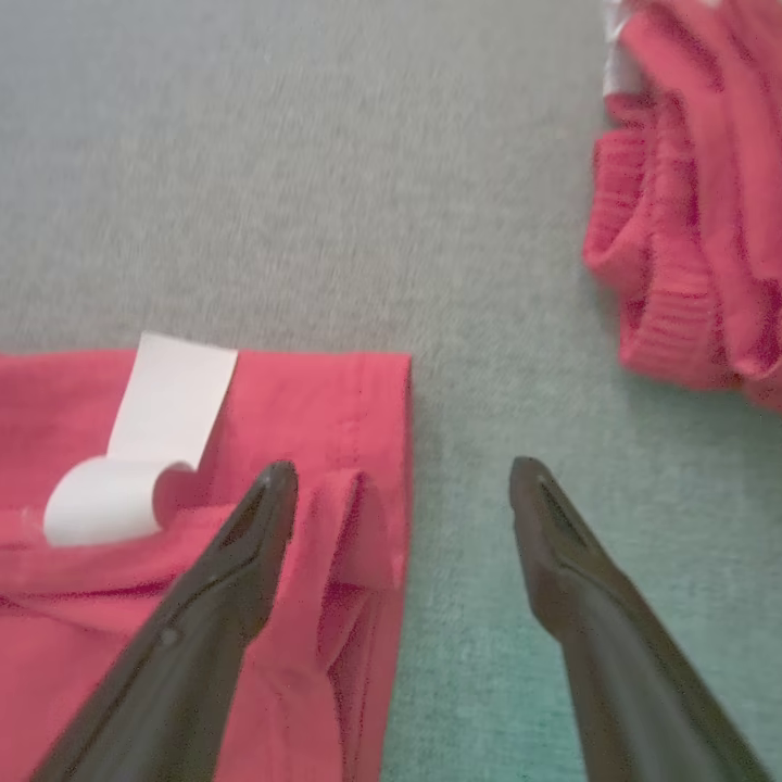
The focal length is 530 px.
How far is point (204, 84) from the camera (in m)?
0.210
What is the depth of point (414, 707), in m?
0.127
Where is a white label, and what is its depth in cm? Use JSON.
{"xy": [155, 433], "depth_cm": 13.4}
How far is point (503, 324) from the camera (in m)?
0.160
